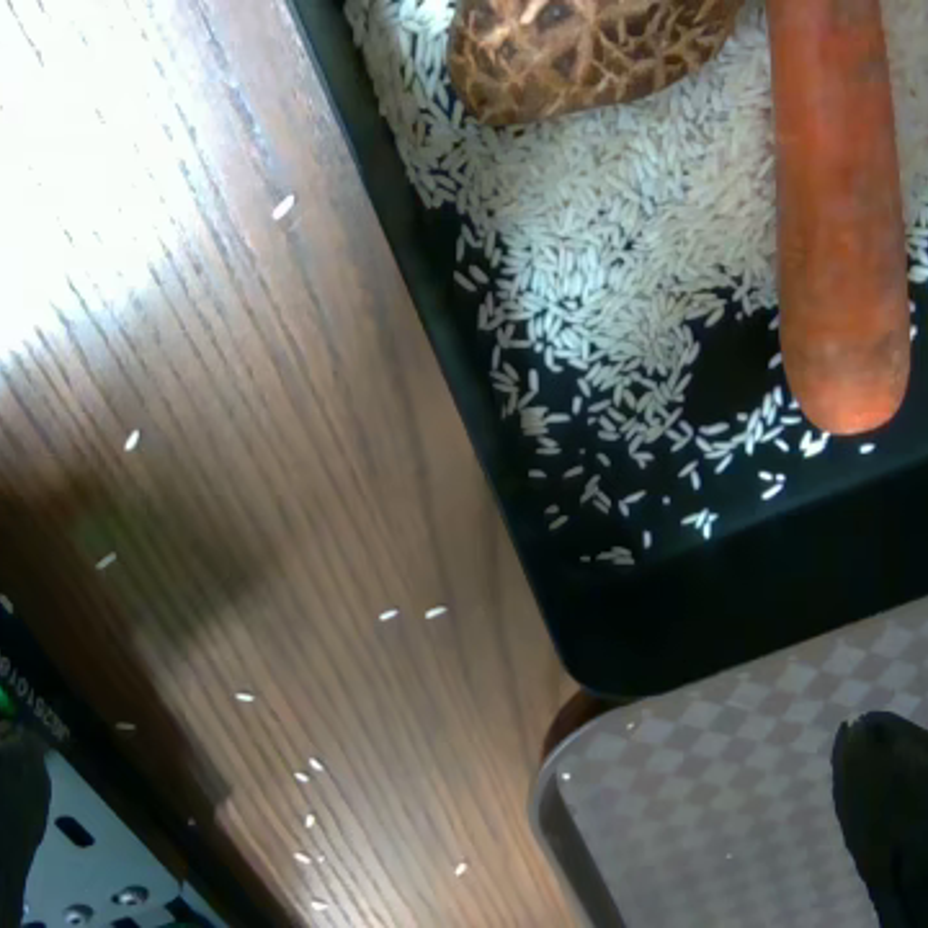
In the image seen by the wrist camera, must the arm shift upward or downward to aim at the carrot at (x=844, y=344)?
Up in the wrist-cam view.
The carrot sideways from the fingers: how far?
Around 3.7 in right.
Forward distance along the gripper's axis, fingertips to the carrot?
4.5 in or so.
